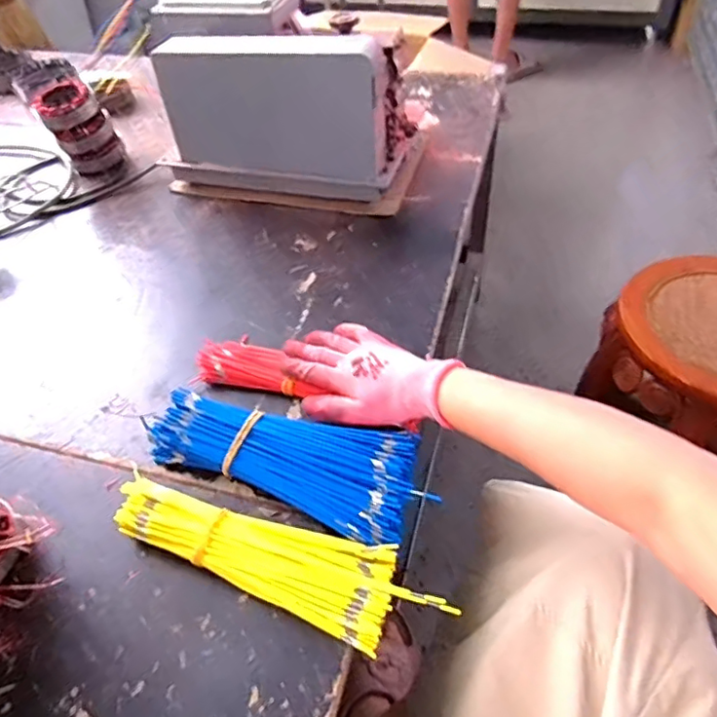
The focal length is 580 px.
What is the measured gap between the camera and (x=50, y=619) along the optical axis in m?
0.458

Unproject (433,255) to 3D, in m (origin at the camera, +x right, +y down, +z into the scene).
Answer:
(0.093, -0.128, 0.721)

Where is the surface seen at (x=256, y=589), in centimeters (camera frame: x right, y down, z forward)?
(-7.9, 17.9, 44.8)

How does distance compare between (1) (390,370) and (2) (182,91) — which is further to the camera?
(2) (182,91)

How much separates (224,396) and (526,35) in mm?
2272

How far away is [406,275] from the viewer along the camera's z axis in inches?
27.58

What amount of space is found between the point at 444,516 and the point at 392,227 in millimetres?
559

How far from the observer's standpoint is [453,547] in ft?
3.417

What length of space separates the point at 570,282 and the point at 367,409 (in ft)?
3.537

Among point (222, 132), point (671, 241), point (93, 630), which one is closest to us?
point (93, 630)

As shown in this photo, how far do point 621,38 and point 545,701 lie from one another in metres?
2.638

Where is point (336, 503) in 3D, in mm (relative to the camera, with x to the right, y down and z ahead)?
(-18, 121, 486)

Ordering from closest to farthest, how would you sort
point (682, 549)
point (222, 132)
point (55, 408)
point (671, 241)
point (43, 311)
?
1. point (682, 549)
2. point (55, 408)
3. point (43, 311)
4. point (222, 132)
5. point (671, 241)

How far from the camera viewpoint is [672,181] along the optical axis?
6.320 ft

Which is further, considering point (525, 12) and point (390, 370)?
point (525, 12)

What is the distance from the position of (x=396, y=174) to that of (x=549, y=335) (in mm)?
835

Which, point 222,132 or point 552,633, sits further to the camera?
point 222,132

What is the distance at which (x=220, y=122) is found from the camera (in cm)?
80.5

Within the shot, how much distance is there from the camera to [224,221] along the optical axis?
80.9 centimetres

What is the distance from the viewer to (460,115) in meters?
0.954

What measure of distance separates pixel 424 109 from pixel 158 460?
2.331 ft

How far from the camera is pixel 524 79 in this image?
234.6cm

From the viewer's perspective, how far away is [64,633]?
0.451 meters
